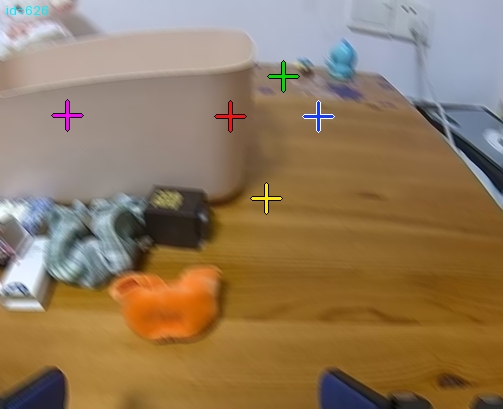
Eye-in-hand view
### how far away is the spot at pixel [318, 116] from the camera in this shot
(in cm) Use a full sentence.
Looking through the camera, the spot at pixel [318, 116] is about 52.3 cm away.

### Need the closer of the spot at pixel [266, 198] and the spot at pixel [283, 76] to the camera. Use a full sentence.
Of the spot at pixel [266, 198] and the spot at pixel [283, 76], the camera is closer to the spot at pixel [266, 198].

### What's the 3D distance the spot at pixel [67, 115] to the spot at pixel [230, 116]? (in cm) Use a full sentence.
The segment joining the spot at pixel [67, 115] and the spot at pixel [230, 116] has a length of 12.3 cm.

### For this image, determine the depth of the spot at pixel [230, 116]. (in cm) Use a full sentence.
The spot at pixel [230, 116] has a depth from the camera of 29.1 cm.

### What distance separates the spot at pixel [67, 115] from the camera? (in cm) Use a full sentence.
The distance between the lens and the spot at pixel [67, 115] is 27.2 cm.

